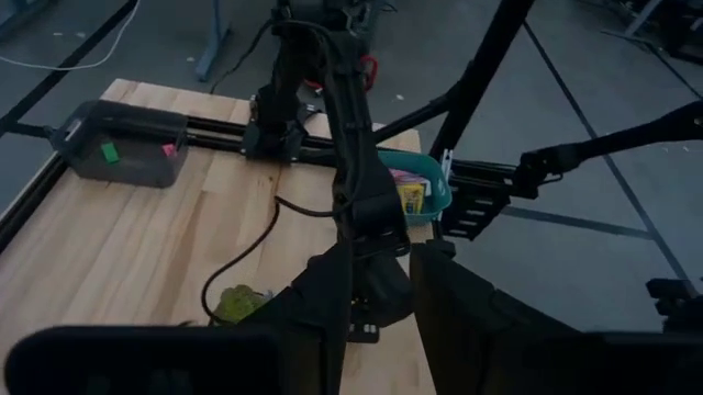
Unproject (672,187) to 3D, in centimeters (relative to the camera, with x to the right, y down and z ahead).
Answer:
(233.3, -10.0, 257.3)

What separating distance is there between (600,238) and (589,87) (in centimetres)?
196.7

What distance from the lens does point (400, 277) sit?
1.347 ft

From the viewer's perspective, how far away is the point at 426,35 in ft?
10.87

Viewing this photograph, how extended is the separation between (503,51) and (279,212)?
49.1 centimetres

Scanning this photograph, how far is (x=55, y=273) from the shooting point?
1.790 feet

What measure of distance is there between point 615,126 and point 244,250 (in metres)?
3.43

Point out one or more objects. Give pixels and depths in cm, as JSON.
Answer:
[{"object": "pink eraser", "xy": [168, 150], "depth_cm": 73.2}, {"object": "green eraser", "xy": [108, 153], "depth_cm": 69.6}]

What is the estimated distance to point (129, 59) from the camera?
2282mm

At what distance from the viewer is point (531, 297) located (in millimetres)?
1711

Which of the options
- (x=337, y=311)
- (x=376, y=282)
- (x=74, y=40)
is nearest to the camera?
(x=337, y=311)

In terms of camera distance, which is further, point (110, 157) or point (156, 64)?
point (156, 64)

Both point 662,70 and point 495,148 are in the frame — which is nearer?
point 495,148

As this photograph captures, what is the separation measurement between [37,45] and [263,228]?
2553mm

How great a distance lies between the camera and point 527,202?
2149 millimetres

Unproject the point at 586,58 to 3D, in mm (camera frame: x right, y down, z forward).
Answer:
(2483, -1521, 3764)

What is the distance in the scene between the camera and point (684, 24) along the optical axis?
4159 millimetres

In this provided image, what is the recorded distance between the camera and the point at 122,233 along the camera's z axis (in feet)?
2.00
